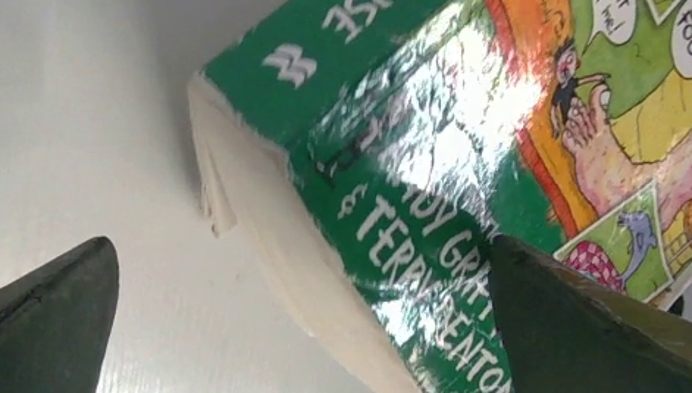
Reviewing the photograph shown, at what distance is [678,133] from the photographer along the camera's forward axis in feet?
0.584

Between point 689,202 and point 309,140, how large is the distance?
128 millimetres

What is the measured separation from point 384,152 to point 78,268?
0.065m

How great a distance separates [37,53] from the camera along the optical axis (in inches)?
6.07

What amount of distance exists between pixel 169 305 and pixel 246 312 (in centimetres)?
4.6

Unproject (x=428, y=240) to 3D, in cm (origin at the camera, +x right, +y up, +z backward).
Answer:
(1.8, -1.0, -14.1)

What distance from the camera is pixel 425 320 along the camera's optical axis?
0.146 m

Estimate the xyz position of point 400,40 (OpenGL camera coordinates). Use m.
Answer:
(0.010, 0.030, -0.123)

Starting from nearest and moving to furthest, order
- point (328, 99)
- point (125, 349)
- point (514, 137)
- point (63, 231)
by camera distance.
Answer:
point (328, 99), point (514, 137), point (63, 231), point (125, 349)

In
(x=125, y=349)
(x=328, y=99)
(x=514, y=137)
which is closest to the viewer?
(x=328, y=99)

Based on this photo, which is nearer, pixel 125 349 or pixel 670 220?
pixel 670 220

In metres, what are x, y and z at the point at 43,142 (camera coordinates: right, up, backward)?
(-0.081, 0.015, -0.164)

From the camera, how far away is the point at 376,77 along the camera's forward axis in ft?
0.399

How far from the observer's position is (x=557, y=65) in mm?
148

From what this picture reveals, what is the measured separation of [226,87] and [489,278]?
0.076 meters

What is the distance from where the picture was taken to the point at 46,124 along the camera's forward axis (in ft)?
0.535

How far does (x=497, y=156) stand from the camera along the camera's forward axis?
5.71 inches

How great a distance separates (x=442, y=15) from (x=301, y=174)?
0.141ft

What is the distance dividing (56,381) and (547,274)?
9.1cm

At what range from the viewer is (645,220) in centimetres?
18.0

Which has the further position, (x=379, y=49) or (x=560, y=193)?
(x=560, y=193)

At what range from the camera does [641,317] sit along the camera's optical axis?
0.098m
